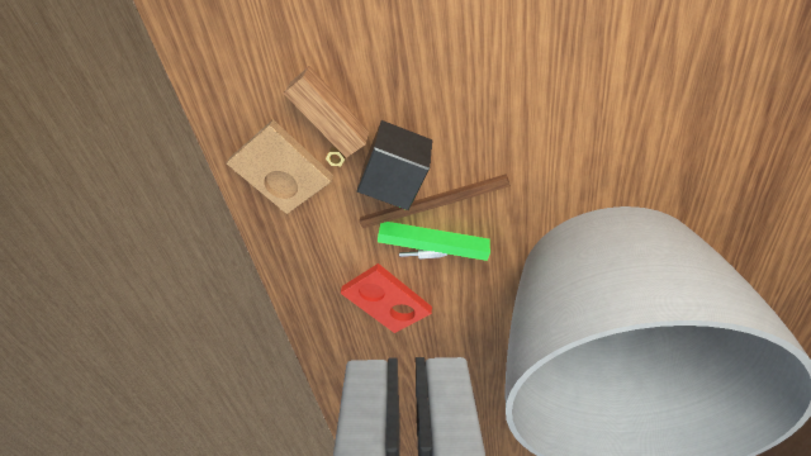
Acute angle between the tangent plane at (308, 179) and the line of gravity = 90°
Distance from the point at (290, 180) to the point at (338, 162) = 0.047 meters
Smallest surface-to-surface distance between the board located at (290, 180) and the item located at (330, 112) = 0.031 meters
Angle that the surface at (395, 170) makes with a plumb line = 90°
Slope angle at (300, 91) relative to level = 1°
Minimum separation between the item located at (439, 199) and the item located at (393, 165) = 0.020 meters
